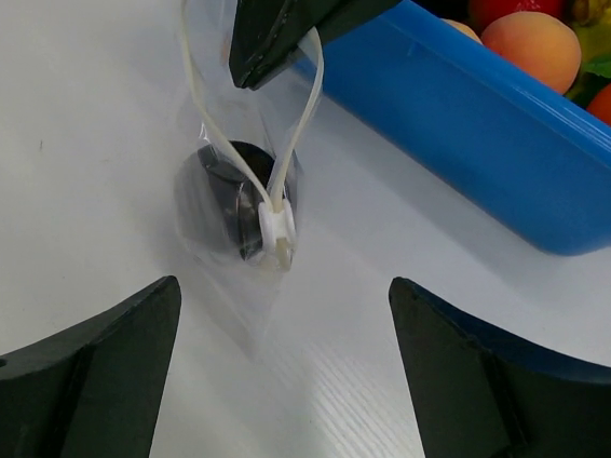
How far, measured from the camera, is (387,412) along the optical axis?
0.257 m

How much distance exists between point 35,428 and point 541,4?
1.337ft

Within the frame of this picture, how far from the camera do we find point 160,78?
1.155 ft

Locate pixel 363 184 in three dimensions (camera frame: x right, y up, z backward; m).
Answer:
(0.044, 0.034, -0.327)

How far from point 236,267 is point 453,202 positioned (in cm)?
17.3

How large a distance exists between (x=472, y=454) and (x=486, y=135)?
21.5cm

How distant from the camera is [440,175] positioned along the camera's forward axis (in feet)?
1.088

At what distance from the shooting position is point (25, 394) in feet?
0.212

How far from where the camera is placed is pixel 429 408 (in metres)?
0.120

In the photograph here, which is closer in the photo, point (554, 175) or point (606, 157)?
point (606, 157)

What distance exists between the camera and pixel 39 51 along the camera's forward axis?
13.86 inches

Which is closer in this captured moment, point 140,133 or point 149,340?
point 149,340

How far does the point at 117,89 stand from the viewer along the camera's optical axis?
0.343m

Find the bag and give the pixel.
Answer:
(240, 205)

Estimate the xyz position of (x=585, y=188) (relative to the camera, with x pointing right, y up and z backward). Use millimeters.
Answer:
(158, 23, -240)

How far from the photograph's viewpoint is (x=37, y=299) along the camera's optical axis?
0.264 meters

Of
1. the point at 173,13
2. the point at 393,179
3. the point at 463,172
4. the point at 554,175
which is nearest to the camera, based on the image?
the point at 554,175

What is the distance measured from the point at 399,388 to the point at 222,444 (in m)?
0.113
